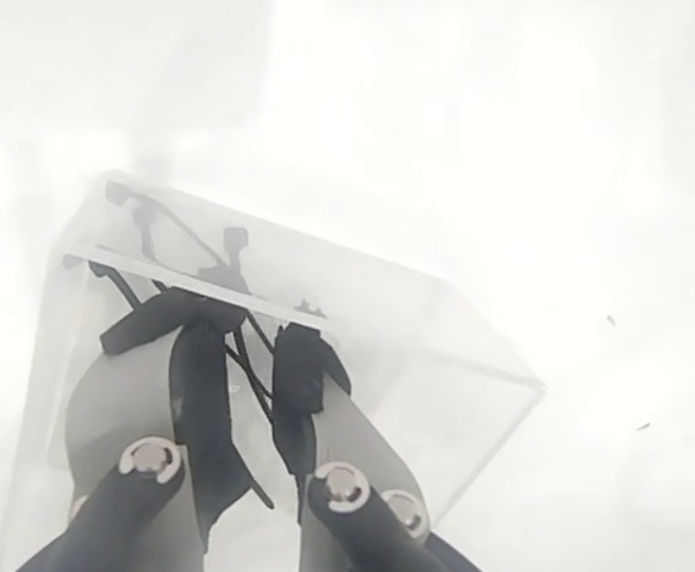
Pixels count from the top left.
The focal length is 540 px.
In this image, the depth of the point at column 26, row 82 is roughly 10.7 centimetres.
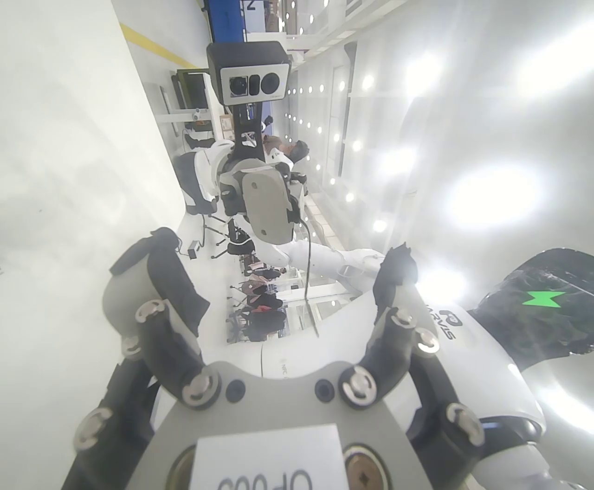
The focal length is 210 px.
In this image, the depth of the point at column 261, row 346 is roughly 43.2 centimetres.
